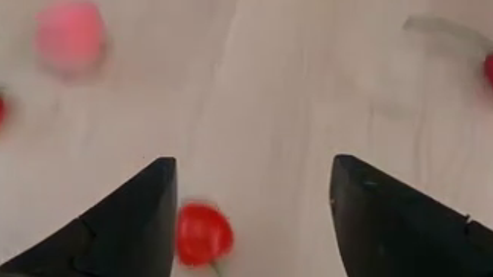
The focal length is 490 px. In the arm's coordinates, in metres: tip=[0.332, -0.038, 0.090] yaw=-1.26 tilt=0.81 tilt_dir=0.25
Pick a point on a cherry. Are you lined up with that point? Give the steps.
Cherry: pixel (201, 232)
Where the gripper would land if it went straight down: (212, 246)
Offset right in the image ≈ -0.004 m
Offset up in the image ≈ 0.005 m
Image right, in the arm's axes = (cos(yaw), sin(yaw)) = (cos(-1.26), sin(-1.26)) = (0.306, -0.952)
Image up, in the arm's axes = (-sin(yaw), cos(yaw)) = (0.952, 0.306)
Move = offset right × image right + offset up × image up = -0.004 × (0.306, -0.952) + 0.005 × (0.952, 0.306) = (0.004, 0.005) m
Target = tip + move = (0.332, -0.038) + (0.004, 0.005) = (0.336, -0.033) m
Length of the move = √(0.004² + 0.005²) = 0.006 m
Lined up (within 0.02 m)? 0.006 < 0.02, so yes
